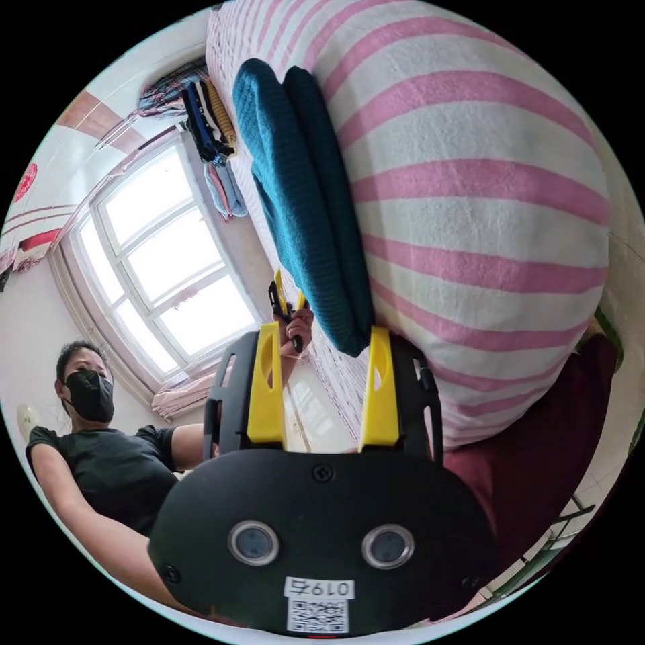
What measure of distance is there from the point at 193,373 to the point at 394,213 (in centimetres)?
383.4

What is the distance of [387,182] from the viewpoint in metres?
0.09

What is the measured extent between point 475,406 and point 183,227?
10.549ft

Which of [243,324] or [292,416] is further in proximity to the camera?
[243,324]

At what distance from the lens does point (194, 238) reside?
84.84 inches

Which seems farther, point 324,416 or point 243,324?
point 243,324

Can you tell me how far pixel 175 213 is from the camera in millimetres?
1824

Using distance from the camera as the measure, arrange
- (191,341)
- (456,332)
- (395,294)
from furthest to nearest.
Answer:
(191,341) → (395,294) → (456,332)

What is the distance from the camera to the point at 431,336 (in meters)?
0.13

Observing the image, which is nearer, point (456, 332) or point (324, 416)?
point (456, 332)

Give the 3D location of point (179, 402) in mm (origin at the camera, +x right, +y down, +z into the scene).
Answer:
(-2732, 1395, 2736)

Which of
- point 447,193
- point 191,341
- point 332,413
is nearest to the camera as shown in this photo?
point 447,193

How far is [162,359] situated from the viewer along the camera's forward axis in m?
2.79

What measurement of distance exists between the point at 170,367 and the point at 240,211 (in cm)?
325.4

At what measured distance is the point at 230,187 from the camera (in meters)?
1.37

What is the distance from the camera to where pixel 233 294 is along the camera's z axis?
2.79 metres

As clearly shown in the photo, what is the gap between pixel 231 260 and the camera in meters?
2.27

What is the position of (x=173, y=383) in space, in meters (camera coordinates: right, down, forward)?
(-2.884, 1.059, 2.796)

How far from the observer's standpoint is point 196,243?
220.4cm

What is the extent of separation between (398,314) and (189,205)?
10.044ft

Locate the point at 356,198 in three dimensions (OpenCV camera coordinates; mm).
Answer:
(24, -101, 127)

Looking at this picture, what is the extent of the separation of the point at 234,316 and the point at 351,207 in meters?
3.25

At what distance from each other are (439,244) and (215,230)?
270.3cm
